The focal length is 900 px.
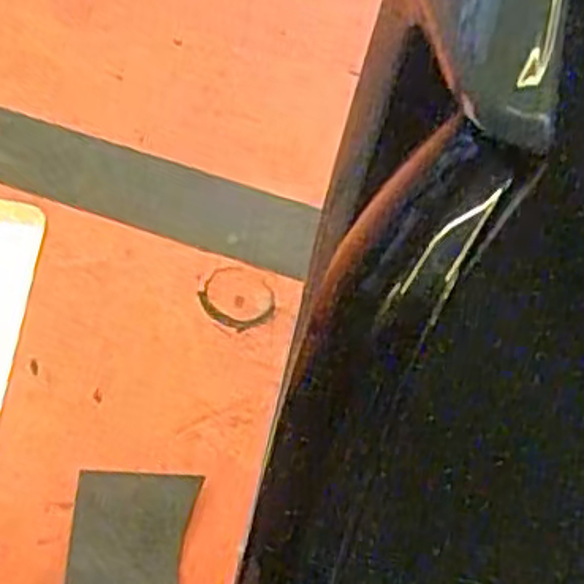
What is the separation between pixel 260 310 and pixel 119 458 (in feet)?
0.685

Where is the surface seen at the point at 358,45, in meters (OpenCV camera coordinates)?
(0.081, -0.304, 1.121)

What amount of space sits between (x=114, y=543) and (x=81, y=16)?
791 mm

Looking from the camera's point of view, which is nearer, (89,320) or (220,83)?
(89,320)

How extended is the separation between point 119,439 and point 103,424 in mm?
22

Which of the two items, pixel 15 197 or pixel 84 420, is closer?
pixel 84 420

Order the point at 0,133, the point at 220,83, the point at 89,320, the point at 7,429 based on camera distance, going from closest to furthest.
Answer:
the point at 7,429 < the point at 89,320 < the point at 0,133 < the point at 220,83

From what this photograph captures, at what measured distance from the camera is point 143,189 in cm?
94.5

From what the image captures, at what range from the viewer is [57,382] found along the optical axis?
801 mm

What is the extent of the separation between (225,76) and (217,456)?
1.974 ft

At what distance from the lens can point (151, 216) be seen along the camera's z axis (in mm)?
932

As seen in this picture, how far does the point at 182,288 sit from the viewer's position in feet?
2.886

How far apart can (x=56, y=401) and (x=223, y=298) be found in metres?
0.193

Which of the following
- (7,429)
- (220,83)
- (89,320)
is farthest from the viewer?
(220,83)

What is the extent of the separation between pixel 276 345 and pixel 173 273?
130 millimetres

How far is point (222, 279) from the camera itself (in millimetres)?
891

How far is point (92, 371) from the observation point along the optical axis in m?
0.814

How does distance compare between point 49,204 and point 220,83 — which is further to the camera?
point 220,83

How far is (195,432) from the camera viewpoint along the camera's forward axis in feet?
2.573

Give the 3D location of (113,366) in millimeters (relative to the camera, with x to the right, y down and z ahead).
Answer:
(-165, 69, 819)

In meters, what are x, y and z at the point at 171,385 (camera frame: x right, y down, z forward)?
(-0.109, 0.085, 0.811)

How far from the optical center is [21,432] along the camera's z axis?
76.5 centimetres

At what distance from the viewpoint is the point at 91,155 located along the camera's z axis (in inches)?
38.24
